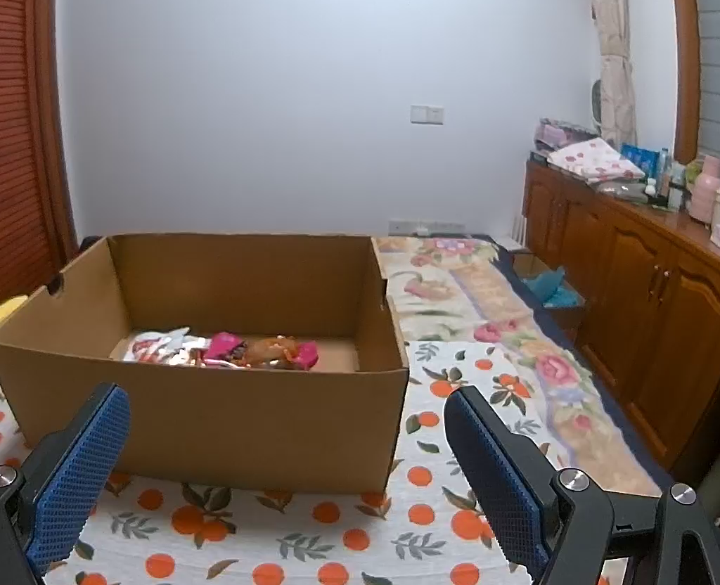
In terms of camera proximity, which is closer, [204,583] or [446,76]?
[204,583]

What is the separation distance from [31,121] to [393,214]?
1760 mm

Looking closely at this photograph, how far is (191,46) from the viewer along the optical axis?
69.25 inches

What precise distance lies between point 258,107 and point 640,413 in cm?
213.5

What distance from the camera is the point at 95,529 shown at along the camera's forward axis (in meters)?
0.238

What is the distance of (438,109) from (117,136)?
5.547 ft

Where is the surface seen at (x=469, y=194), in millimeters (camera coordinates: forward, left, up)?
(2259, -604, 518)

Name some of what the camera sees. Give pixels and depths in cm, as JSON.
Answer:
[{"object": "floral quilt", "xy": [466, 294], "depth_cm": 123.9}]

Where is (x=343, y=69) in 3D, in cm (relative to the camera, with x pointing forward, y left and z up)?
(190.6, 4.9, 107.8)

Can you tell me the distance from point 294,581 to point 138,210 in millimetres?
2303

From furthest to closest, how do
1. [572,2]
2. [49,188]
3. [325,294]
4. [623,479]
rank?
1. [572,2]
2. [49,188]
3. [623,479]
4. [325,294]

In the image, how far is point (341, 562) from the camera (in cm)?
25.3

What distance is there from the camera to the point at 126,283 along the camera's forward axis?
45.5cm

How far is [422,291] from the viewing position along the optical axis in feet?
4.108

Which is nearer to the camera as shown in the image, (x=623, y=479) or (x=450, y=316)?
(x=623, y=479)

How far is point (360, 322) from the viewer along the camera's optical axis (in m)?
0.475

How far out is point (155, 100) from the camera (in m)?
1.857

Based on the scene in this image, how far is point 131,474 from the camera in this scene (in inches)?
11.47
